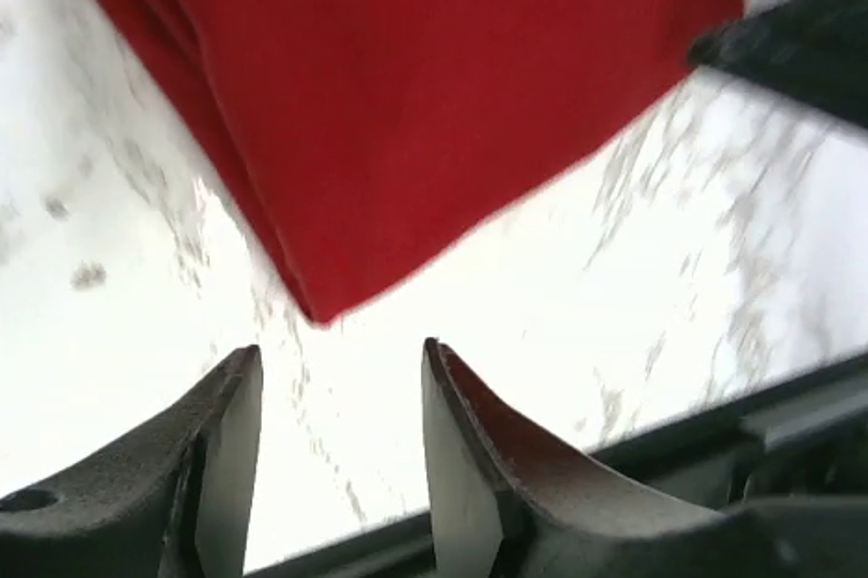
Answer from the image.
Which side would I find the red cloth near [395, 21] on relative to my fingers, left or right? Reply in plain English.
Relative to the gripper, the red cloth is on the right.
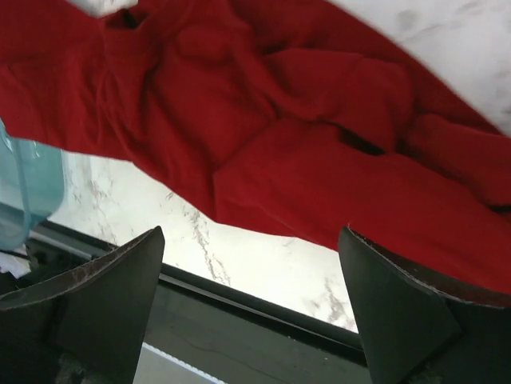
Which side would I find the red cloth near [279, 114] on relative to my fingers, left or right? Reply in plain English.
Relative to the gripper, the red cloth is on the right.
